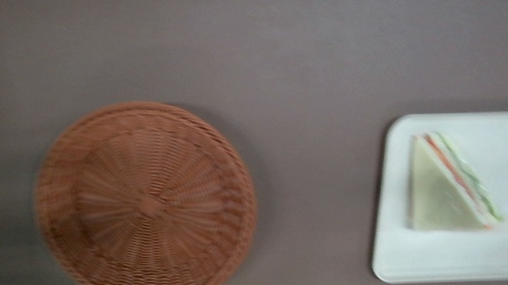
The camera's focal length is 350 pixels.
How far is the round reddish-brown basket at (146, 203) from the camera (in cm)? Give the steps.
Physical size ≈ 29.1 cm
Edges: (36, 204), (255, 204)
Size in pixels = 255 − 36 = 219 px
Depth = focal length × physical size ÷ size in pixels = 350 × 29.1 ÷ 219 = 46.5 cm
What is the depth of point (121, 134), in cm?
48.6
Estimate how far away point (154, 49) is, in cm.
46.6
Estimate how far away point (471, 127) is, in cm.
50.3
